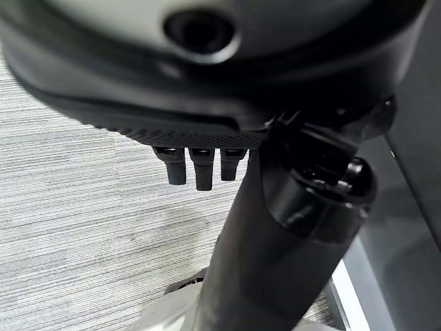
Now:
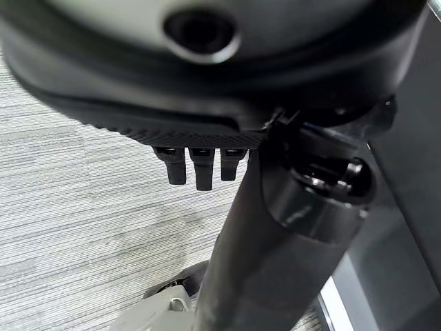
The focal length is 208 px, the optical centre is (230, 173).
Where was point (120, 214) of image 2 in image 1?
[145, 211]
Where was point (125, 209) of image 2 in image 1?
[150, 207]
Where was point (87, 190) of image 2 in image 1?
[116, 188]
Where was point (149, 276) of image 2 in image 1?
[170, 273]
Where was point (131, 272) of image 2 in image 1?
[154, 268]
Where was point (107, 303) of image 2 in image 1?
[130, 296]
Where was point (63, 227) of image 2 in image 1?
[93, 222]
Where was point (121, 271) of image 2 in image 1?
[145, 266]
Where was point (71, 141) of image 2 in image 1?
[103, 142]
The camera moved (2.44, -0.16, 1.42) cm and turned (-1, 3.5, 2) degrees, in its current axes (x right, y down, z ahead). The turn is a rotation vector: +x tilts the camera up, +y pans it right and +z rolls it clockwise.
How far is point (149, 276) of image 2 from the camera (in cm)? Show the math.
Same point in image 1: (170, 273)
Lens distortion: small
With the camera's turn undone = (170, 273) rotated by (1, -3.5, -2) degrees = (160, 273)
Shift in x = 160 − 149 = 11 px
Pixels from centre = 160 − 230 = -70 px
Depth = (focal length × move right − pixels from centre × move ahead) ÷ shift = (208 × 2.44 − (-70) × 1.42) ÷ 11 = (507.52 − (-99.4)) ÷ 11 = 606.92 ÷ 11 = 55.2 cm
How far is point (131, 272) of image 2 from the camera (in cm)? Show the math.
Same point in image 1: (154, 268)
Lens distortion: small
With the camera's turn undone = (154, 268) rotated by (1, -3.5, -2) degrees = (143, 269)
Shift in x = 143 − 131 = 12 px
Pixels from centre = 143 − 230 = -87 px
Depth = (focal length × move right − pixels from centre × move ahead) ÷ shift = (208 × 2.44 − (-87) × 1.42) ÷ 12 = (507.52 − (-123.54)) ÷ 12 = 631.06 ÷ 12 = 52.6 cm
